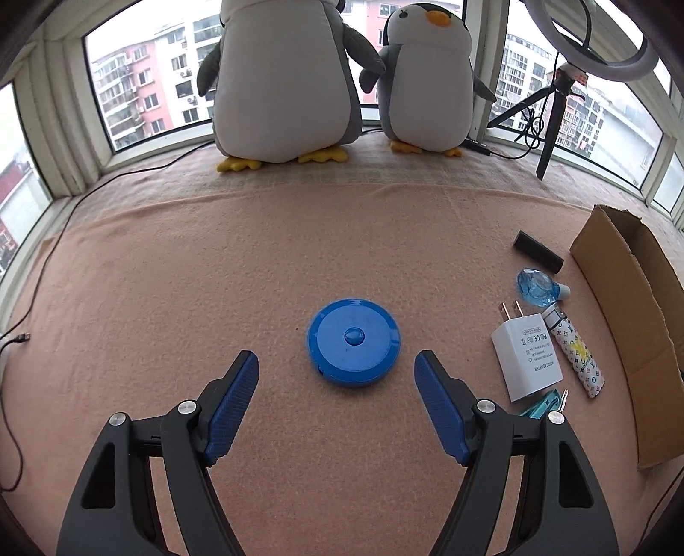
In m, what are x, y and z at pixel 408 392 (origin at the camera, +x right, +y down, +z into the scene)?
(0.038, 0.057, 0.128)

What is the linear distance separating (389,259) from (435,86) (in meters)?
0.224

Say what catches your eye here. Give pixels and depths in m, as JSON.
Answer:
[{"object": "round blue case", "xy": [354, 337], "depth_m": 0.134}, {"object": "peach fleece blanket", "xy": [171, 278], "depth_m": 0.173}]

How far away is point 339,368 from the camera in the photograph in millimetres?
123

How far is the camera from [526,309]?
156 mm

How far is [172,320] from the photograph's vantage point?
0.500 feet

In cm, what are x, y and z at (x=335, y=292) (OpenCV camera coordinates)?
(-0.1, 0.5, 16.6)

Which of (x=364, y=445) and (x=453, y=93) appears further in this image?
(x=453, y=93)

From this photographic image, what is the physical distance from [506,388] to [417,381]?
0.068 metres

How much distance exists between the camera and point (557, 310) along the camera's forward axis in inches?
5.66

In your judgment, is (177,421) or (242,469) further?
(242,469)

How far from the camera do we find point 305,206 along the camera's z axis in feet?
0.716

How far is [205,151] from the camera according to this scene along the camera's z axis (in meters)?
0.317

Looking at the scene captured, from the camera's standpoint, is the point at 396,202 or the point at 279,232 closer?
the point at 279,232

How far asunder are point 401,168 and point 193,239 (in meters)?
0.224

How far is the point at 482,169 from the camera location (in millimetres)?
283

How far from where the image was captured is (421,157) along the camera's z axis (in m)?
0.288

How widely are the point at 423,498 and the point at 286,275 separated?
158mm
